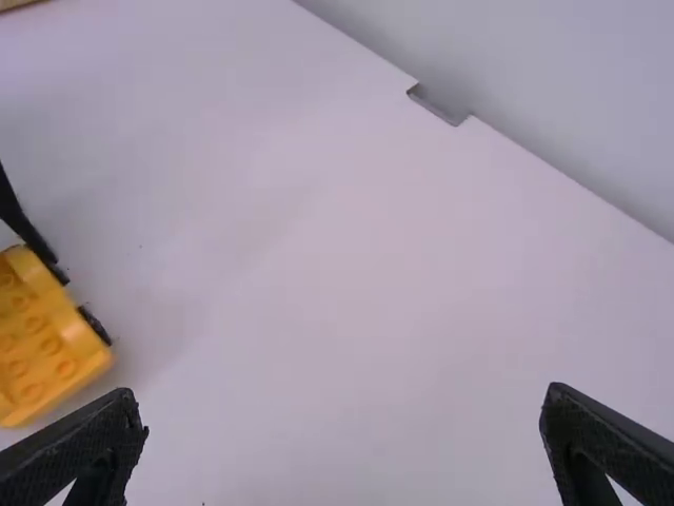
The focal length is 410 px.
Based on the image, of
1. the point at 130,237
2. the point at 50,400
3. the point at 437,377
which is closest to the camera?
the point at 50,400

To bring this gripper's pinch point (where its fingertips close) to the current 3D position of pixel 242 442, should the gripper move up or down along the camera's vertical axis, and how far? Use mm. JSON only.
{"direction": "down", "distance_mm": 70}

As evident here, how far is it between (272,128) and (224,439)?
25.7 centimetres

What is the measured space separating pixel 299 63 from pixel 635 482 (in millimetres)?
436

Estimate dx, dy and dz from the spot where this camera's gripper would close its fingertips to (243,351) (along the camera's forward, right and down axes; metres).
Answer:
(0.166, -0.060, 0.024)

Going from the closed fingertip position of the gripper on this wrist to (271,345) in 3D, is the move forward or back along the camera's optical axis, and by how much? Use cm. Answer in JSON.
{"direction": "forward", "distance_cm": 17.0}

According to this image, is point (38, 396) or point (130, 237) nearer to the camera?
point (38, 396)

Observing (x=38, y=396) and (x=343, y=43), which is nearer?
(x=38, y=396)

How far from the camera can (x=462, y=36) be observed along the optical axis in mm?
403

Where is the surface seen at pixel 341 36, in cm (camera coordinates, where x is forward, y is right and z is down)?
(46.0, 0.4, -24.8)

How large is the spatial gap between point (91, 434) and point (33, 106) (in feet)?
1.23

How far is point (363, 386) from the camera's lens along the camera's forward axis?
0.850 feet

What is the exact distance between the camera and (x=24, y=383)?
8.37 inches

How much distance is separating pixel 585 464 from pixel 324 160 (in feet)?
1.01

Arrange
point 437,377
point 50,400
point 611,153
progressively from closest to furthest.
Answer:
point 50,400
point 437,377
point 611,153

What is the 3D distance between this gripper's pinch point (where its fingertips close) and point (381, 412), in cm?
17.0

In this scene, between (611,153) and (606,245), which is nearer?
(606,245)

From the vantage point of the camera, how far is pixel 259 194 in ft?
1.07

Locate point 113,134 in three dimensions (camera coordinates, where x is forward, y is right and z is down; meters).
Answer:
(0.340, -0.187, -0.102)

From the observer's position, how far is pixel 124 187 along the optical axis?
314 mm

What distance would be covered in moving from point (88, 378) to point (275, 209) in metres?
0.17

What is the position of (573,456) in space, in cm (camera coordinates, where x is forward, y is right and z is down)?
(8.2, 4.7, 4.0)

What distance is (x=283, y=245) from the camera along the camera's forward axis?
306 millimetres

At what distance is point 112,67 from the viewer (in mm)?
382

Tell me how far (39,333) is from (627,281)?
0.41m

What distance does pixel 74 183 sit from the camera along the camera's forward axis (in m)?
0.31

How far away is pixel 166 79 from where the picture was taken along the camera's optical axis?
38.4 centimetres
